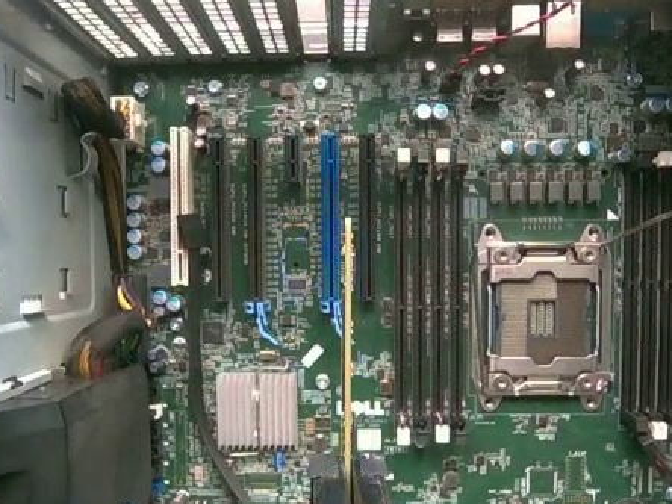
If the robot picked up the square metal-framed CPU socket at [544, 317], it would carry it to the finned silver heatsink at [255, 400] by moving it to the left in the frame.
The horizontal direction the green motherboard at [541, 149] must move in the image to reach the finned silver heatsink at [255, 400] is left.
Vertical direction of the square metal-framed CPU socket at [544, 317] from the green motherboard at [541, 149] in the frame: down
Toward the finned silver heatsink at [255, 400], the green motherboard at [541, 149] must move in the image in this vertical direction: down.
